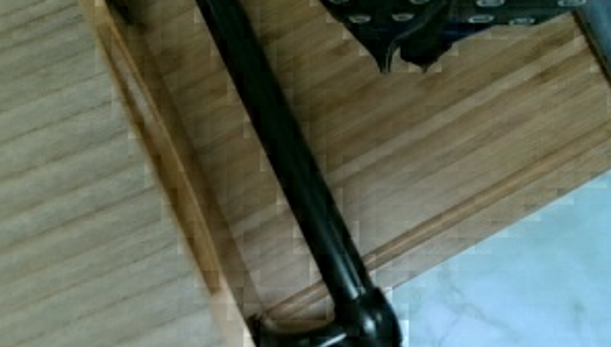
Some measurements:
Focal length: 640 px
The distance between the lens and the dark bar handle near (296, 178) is 32 cm.
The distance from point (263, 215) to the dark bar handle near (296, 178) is 7 cm.
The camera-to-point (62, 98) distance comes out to 39 cm.
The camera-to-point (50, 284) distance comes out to 38 cm.
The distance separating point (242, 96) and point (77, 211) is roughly 13 cm.
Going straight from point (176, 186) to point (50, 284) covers 13 cm.
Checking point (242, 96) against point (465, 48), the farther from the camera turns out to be point (465, 48).
